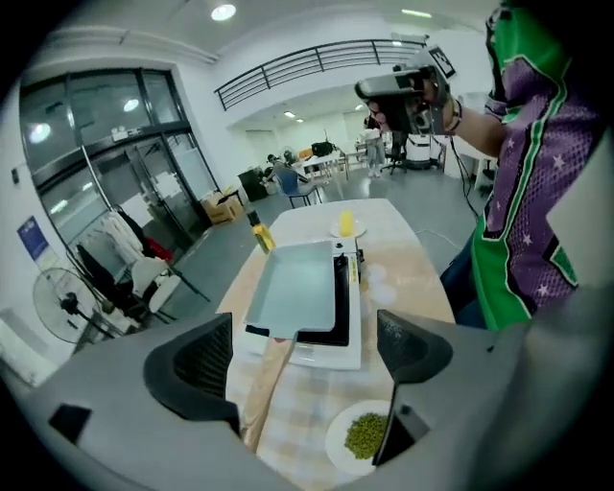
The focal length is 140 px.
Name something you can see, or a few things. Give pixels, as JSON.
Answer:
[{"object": "frying pan", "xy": [296, 287]}, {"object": "stove", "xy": [332, 353]}]

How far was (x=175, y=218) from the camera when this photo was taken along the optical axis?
252.2 centimetres

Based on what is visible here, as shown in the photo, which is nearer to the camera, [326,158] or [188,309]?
[188,309]

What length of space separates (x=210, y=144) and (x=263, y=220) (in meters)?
2.89

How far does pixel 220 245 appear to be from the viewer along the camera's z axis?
260.0 cm

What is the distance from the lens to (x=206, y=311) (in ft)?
4.73

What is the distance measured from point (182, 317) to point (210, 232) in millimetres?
2337

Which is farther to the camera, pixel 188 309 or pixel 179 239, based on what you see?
pixel 179 239

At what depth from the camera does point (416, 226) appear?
1.60 m

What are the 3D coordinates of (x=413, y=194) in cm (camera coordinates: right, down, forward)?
(195.4, -89.3, 221.7)

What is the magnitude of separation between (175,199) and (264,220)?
216.7cm

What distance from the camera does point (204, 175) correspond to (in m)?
3.38

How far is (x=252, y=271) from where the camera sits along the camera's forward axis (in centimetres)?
58.6

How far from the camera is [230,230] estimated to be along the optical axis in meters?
2.98

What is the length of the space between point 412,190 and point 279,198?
312.4 cm

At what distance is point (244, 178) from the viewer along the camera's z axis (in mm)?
3804

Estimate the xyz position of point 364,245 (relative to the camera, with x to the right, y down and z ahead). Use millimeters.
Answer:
(218, 12, 531)

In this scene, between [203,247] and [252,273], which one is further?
[203,247]
